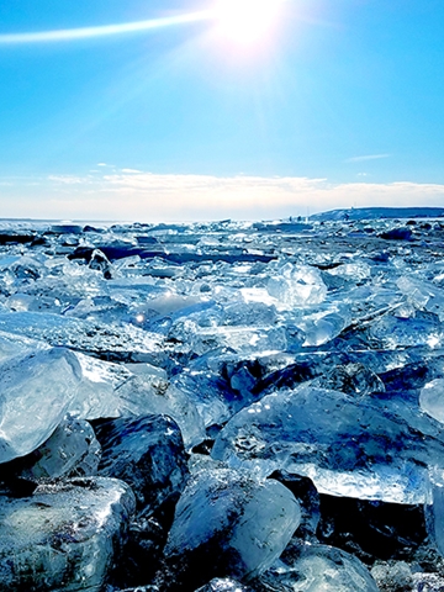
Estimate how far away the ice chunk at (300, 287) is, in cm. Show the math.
Endpoints: (265, 287), (327, 287)
Physical span ≈ 31.7 cm
Span in pixels = 327 - 265 = 62 px
Focal length ≈ 480 px
Depth = focal length · physical span / span in pixels = 480 · 31.7 / 62 = 245.4 cm
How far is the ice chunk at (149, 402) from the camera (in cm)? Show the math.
Endpoints: (113, 391), (204, 425)
Physical span ≈ 19.2 cm
Span in pixels = √((204 - 113)² + (425 - 391)²) = 97 px
Depth = focal length · physical span / span in pixels = 480 · 19.2 / 97 = 95.0 cm
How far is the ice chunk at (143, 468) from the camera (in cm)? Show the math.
Endpoints: (142, 415), (141, 514)
Physical span ≈ 15.0 cm
Span in pixels = √((142 - 141)² + (514 - 415)²) = 99 px
Depth = focal length · physical span / span in pixels = 480 · 15.0 / 99 = 72.7 cm
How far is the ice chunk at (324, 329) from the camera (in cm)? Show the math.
Endpoints: (302, 345), (351, 319)
Physical span ≈ 20.4 cm
Span in pixels = √((351 - 302)² + (345 - 319)²) = 55 px
Depth = focal length · physical span / span in pixels = 480 · 20.4 / 55 = 178.0 cm
